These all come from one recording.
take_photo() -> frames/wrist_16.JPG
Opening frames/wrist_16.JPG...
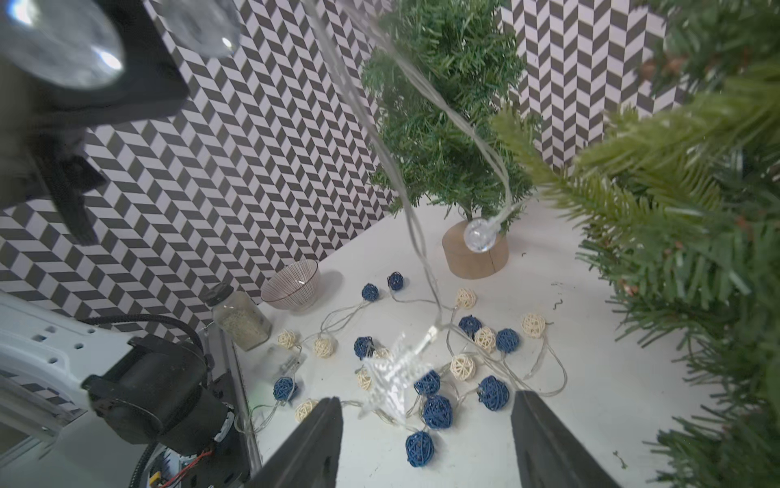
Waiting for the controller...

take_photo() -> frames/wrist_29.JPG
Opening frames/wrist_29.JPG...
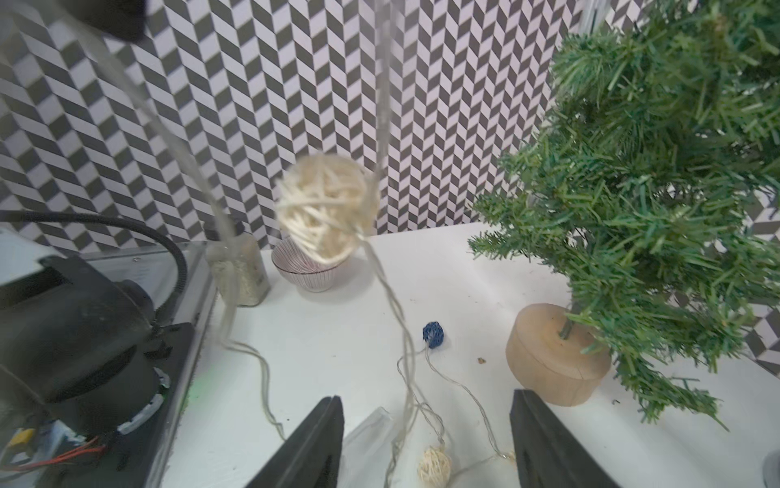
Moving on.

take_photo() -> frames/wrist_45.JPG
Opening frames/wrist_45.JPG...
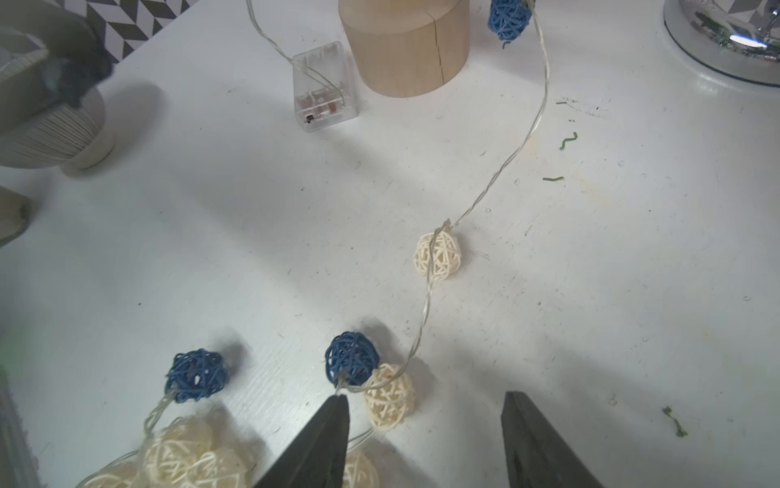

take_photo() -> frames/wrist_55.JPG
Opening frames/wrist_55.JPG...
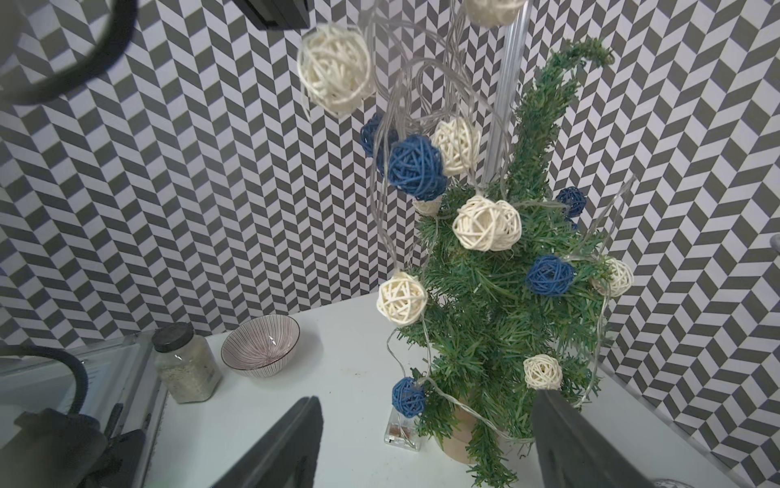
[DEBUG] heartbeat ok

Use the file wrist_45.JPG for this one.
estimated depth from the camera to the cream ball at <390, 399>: 6 inches
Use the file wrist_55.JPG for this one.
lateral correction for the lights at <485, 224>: right
